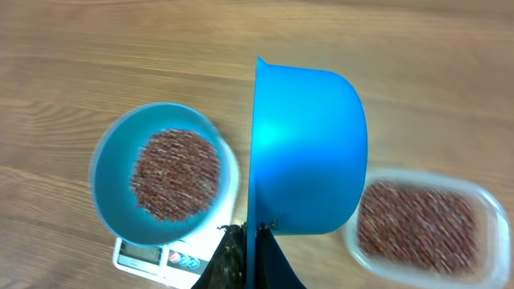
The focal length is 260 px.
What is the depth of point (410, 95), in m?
0.38
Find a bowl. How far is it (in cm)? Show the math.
Location: (157, 116)
Edges: (90, 190), (224, 156)
Apparent span = sqrt((224 - 90)^2 + (190 - 156)^2) = 138 px
Real span: about 16.4 cm
Distance from the camera = focal length * real span / apparent span = 260 * 16.4 / 138 = 30.9 cm
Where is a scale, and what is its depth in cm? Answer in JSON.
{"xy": [170, 264], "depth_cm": 35.6}
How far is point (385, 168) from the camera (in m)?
0.36
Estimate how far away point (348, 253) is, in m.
0.35
